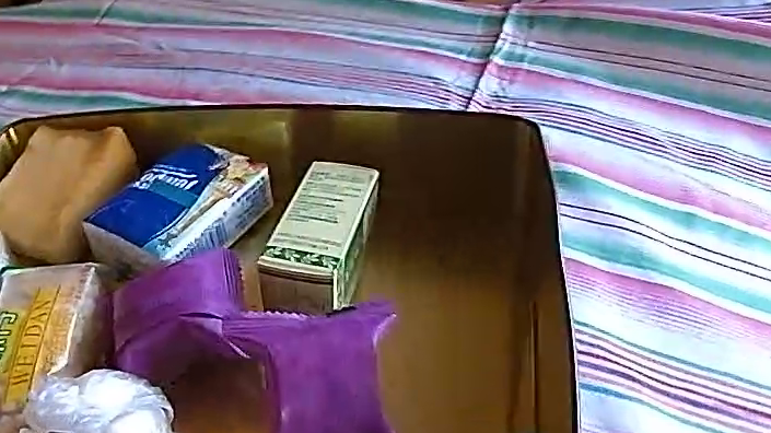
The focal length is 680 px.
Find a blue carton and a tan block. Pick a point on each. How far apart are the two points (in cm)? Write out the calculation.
Blue carton: at (180, 200), depth ≈ 28.5 cm
Tan block: at (66, 192), depth ≈ 29.9 cm
Gap in the image plane ≈ 5.8 cm
Depth gap = 29.9 - 28.5 = 1.4 cm
Straight-line distance = √(gap in the image plane² + depth gap²) = √(5.8² + 1.4²) = 6.0 cm
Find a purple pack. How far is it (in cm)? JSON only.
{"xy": [327, 406], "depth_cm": 19.9}
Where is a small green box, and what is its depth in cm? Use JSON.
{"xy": [323, 236], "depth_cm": 25.4}
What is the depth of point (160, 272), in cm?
24.2
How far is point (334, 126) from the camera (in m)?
0.299
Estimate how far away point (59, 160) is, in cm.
31.3
